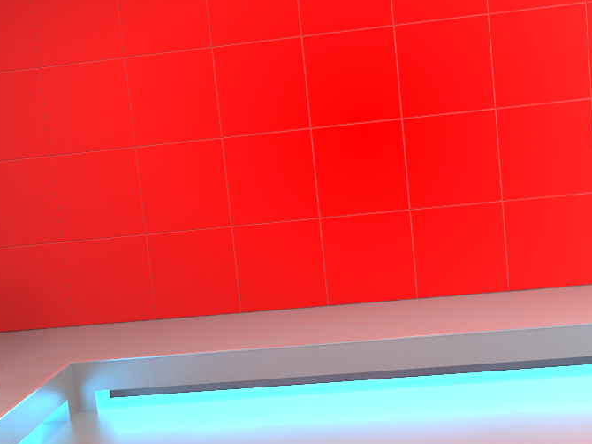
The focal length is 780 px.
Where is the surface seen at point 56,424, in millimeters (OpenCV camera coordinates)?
(-1112, 943, 3628)

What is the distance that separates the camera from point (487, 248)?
4313mm

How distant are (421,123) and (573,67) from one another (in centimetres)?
84

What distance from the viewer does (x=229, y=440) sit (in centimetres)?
322

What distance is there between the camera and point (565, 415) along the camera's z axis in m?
3.14

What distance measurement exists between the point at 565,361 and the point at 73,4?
3.20 m

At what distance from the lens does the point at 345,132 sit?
431 cm

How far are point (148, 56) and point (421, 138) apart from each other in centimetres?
157

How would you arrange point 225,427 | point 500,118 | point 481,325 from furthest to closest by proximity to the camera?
point 500,118, point 481,325, point 225,427

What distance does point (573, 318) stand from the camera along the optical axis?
11.9ft

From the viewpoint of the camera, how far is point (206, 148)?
14.4 ft

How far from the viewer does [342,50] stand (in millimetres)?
4260

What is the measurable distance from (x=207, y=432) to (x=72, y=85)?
2.17m

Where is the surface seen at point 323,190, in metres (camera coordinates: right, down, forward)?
(0.15, -0.17, 4.35)

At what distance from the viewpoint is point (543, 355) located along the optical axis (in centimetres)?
355

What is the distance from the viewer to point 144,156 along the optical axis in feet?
14.5

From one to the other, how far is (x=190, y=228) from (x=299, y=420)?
1481 mm

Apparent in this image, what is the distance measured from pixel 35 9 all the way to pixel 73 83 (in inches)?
18.2

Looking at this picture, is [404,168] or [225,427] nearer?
[225,427]

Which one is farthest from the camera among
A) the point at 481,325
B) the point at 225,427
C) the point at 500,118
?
the point at 500,118

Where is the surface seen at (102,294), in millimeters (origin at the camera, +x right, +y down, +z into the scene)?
(-1126, 418, 4531)

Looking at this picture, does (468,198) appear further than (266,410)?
Yes
